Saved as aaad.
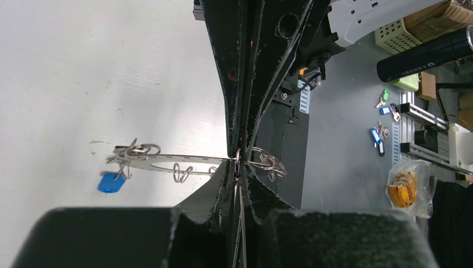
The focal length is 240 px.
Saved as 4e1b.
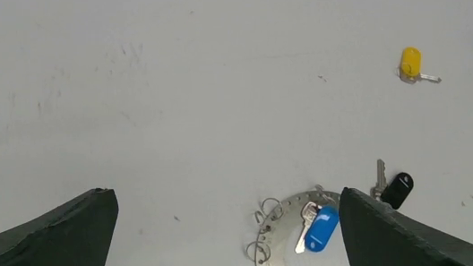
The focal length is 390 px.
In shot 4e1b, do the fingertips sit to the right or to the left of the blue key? left
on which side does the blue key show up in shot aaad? left
